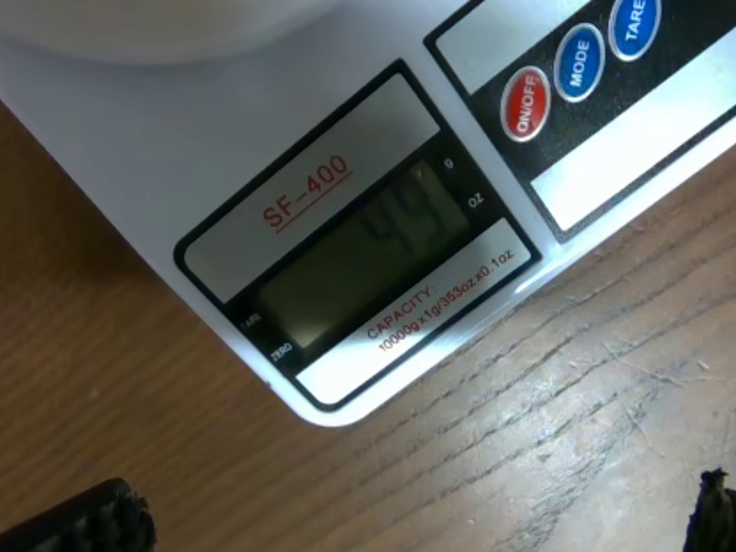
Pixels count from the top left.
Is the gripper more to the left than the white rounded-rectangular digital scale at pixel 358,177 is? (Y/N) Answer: N
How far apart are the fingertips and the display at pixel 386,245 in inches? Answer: 2.6 in
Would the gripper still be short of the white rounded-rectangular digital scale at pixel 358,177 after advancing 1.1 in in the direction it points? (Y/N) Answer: Y
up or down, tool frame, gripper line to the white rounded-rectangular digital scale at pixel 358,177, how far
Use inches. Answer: up 1.7 in
